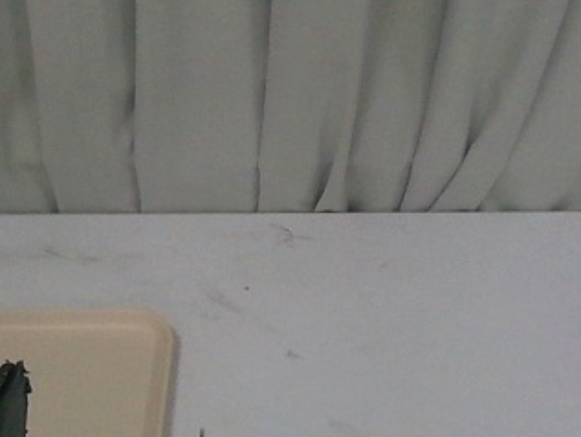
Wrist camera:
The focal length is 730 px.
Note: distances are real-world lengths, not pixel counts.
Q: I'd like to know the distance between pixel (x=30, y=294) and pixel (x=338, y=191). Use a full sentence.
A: The vector from pixel (x=30, y=294) to pixel (x=338, y=191) has a length of 10.3 inches.
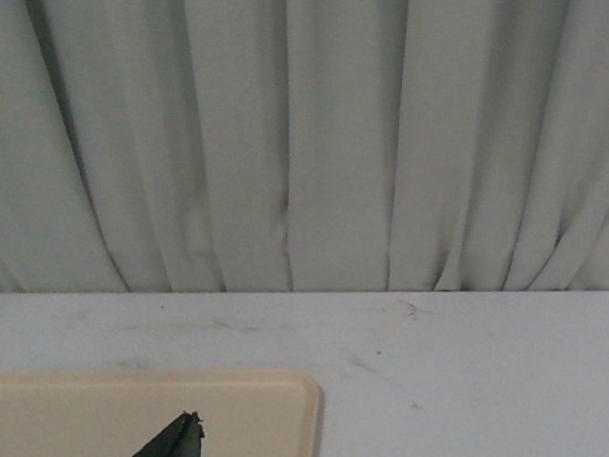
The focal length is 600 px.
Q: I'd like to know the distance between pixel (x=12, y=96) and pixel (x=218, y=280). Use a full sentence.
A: The vector from pixel (x=12, y=96) to pixel (x=218, y=280) has a length of 9.7 inches.
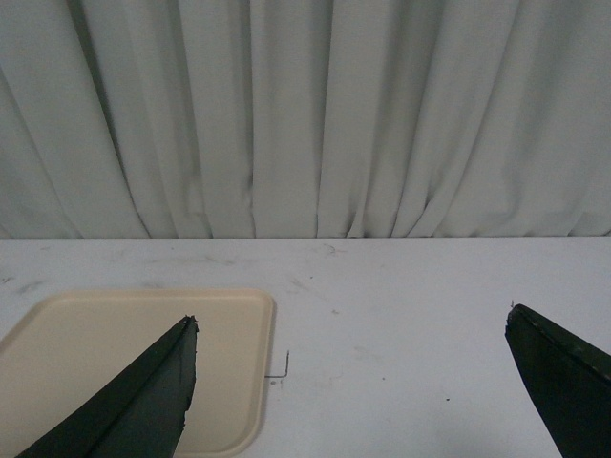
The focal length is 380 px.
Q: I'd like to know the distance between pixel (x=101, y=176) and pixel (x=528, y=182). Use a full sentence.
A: The vector from pixel (x=101, y=176) to pixel (x=528, y=182) has a length of 24.9 inches.
